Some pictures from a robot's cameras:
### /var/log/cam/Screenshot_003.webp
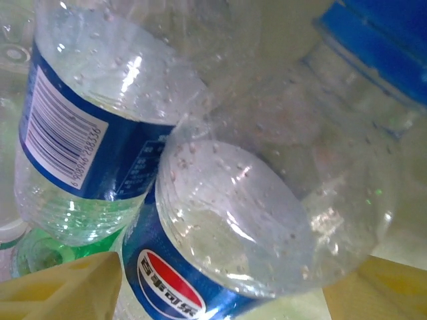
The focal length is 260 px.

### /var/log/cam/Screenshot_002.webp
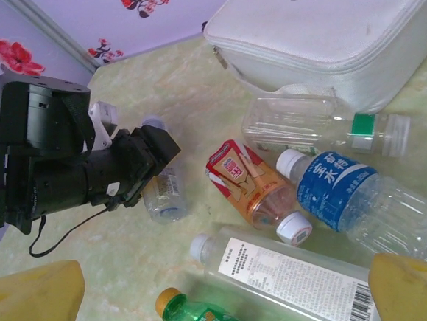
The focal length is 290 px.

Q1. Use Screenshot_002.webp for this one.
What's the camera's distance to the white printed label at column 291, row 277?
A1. ~0.224 meters.

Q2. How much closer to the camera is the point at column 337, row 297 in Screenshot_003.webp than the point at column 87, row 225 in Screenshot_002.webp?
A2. 0.399 meters.

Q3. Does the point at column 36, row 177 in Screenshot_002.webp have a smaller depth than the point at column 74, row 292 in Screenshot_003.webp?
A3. No.

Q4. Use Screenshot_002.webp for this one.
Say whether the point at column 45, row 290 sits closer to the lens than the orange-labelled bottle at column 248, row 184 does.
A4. Yes.

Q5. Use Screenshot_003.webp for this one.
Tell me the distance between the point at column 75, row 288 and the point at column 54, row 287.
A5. ~0.008 meters.

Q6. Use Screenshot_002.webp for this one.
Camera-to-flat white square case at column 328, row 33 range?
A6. ~0.279 meters.

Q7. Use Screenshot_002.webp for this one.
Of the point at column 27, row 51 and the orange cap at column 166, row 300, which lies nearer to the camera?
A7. The orange cap at column 166, row 300.

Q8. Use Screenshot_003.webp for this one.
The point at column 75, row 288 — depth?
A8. ~0.067 meters.

